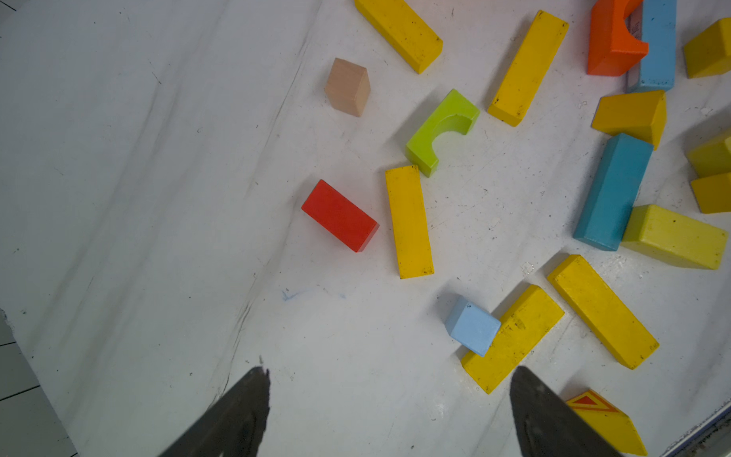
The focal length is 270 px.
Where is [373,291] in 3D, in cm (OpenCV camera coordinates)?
(0.9, 5.4, 24.4)

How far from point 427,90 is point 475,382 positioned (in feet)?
0.83

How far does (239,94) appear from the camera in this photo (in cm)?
26.9

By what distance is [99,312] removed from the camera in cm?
27.5

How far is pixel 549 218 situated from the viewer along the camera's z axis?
0.23 metres

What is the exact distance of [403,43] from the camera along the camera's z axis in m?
0.24

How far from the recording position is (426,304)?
0.780 feet

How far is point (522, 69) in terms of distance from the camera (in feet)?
0.73

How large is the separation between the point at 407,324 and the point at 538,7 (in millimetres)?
302

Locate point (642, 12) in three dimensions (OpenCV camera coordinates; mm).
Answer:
(239, -175, 214)

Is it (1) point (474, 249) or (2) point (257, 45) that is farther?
(2) point (257, 45)

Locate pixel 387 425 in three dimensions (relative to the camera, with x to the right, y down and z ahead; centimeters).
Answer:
(2.0, 16.3, 23.6)

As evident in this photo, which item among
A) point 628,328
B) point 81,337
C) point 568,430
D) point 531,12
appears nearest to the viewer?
point 568,430

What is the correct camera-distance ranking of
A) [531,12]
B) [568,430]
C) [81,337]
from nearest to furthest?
[568,430] → [531,12] → [81,337]

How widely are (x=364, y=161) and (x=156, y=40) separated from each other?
0.798ft

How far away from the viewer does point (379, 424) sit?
23.7 centimetres

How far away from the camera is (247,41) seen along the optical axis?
271mm

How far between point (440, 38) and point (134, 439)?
0.45 m

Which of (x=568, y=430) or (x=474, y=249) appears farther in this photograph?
(x=474, y=249)

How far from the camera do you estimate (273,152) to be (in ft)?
0.86

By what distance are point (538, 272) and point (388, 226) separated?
0.451 ft

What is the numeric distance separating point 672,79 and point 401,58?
231 millimetres

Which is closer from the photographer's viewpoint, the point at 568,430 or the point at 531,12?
the point at 568,430
